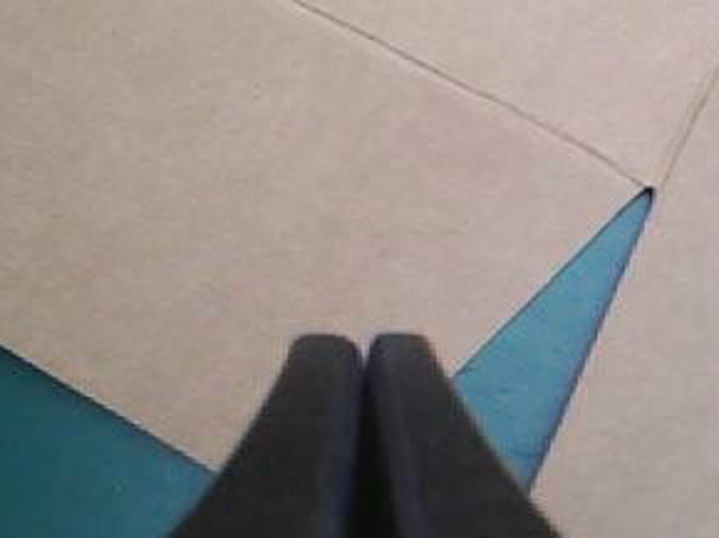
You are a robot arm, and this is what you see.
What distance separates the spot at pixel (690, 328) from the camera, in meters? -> Around 0.264 m.
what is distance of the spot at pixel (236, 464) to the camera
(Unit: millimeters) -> Approximately 95 mm.
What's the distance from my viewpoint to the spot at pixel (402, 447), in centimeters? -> I'd say 9.8 cm.
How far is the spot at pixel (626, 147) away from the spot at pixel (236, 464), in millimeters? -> The distance is about 192 mm.
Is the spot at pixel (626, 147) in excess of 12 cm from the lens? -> Yes.
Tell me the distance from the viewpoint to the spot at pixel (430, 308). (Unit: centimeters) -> Roughly 26.3 cm from the viewpoint.
